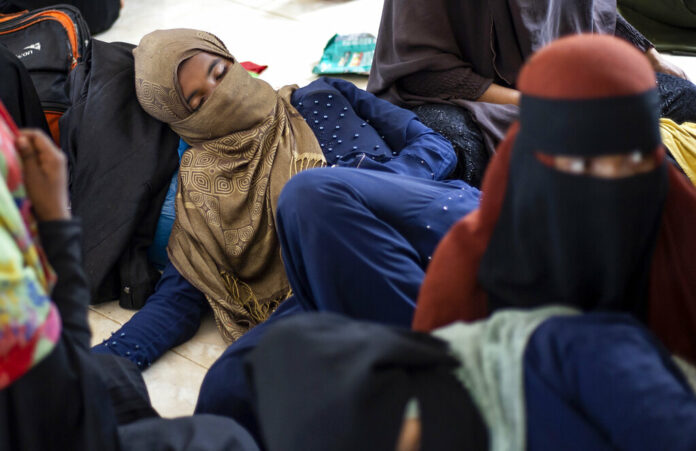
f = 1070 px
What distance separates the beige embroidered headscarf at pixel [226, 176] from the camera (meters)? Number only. 2.459
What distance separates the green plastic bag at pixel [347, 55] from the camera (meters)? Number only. 3.554
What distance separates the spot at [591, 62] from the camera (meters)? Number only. 1.523
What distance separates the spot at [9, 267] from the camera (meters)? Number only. 1.565
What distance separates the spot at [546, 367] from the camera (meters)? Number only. 1.532
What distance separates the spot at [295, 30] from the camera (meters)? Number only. 3.935
